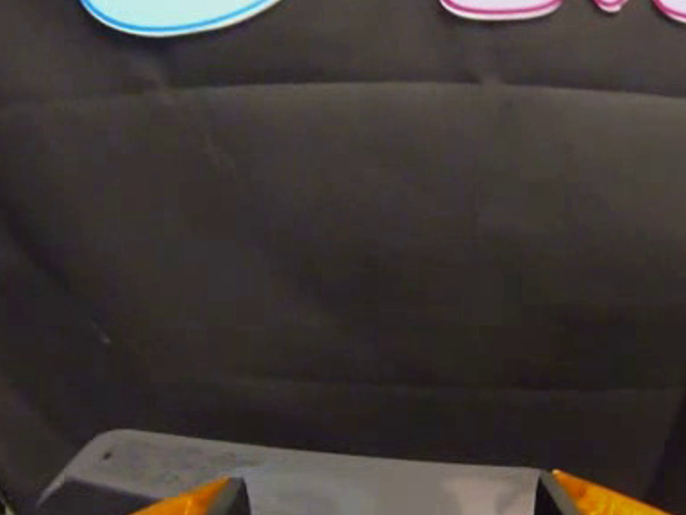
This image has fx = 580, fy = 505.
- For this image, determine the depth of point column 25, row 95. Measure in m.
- around 0.622 meters
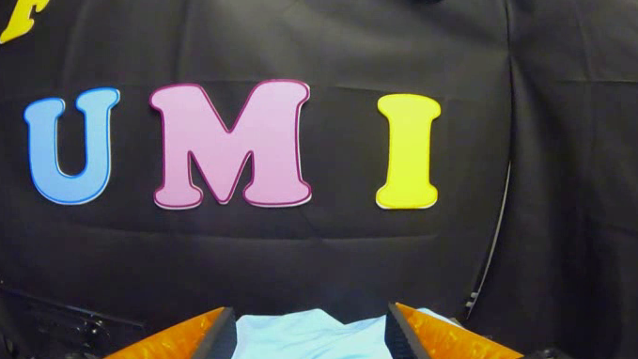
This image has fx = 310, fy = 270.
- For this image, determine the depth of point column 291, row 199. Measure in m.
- around 0.676 meters
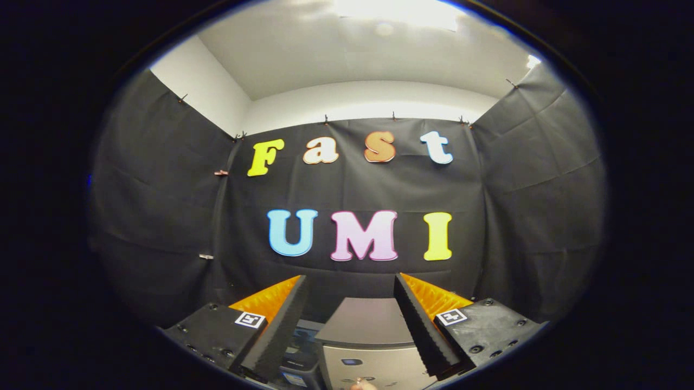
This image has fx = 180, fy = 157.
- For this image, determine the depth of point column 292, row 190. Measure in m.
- around 1.088 meters
